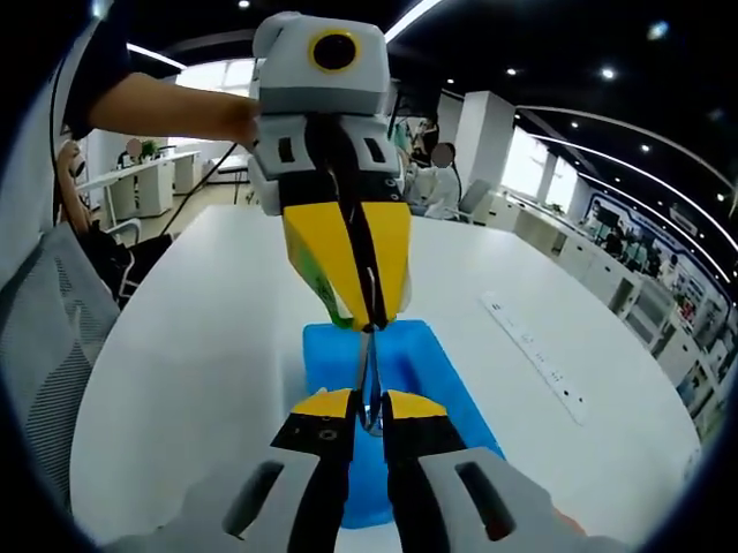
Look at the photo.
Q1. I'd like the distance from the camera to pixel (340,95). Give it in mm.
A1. roughly 112 millimetres

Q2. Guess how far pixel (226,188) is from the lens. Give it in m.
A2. roughly 3.406 metres

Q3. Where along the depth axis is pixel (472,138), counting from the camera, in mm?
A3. roughly 3323 millimetres

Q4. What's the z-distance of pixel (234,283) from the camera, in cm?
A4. roughly 31.1 centimetres

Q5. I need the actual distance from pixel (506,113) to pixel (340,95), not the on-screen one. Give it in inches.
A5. roughly 183.5 inches

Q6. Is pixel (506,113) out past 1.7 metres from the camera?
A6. yes

